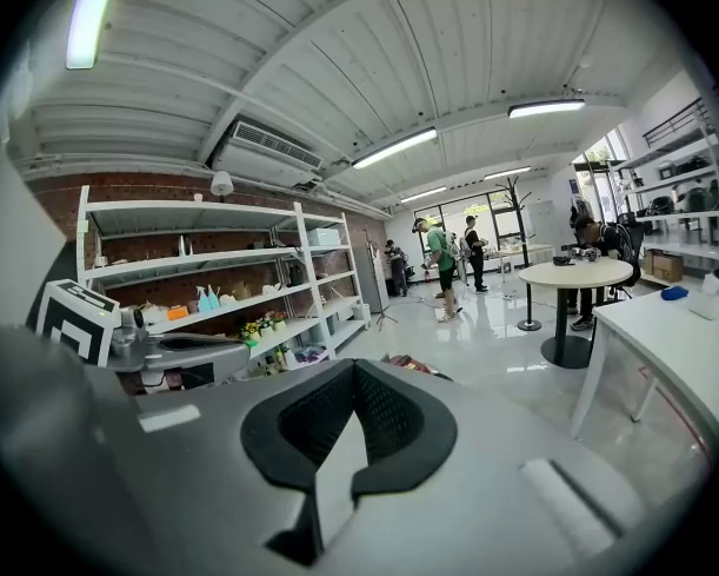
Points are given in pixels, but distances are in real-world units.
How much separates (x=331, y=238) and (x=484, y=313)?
251.9cm

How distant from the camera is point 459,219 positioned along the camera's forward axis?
494.2 centimetres

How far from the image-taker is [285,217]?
186.8cm

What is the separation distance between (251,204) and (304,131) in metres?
1.173

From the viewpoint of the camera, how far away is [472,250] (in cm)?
319.2

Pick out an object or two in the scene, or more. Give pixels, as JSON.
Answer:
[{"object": "vacuum cleaner", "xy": [412, 364]}]

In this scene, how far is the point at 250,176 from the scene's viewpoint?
6.025ft

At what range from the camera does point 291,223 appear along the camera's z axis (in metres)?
2.218

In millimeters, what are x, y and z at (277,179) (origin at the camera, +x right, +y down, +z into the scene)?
(-1151, -1505, 2104)

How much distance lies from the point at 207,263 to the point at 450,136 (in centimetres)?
370.5

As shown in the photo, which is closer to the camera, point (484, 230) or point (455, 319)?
point (455, 319)

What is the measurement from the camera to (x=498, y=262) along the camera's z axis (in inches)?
184.43

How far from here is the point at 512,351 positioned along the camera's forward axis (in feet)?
4.394

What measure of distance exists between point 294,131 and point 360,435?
10.419 feet

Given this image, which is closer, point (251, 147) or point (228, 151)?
point (228, 151)

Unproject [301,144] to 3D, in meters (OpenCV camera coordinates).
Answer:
(-0.783, -1.944, 1.937)

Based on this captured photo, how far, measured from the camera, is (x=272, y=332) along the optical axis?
1733 mm

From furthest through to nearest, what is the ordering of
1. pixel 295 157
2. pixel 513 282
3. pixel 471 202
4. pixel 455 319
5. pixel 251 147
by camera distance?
pixel 471 202, pixel 513 282, pixel 455 319, pixel 295 157, pixel 251 147
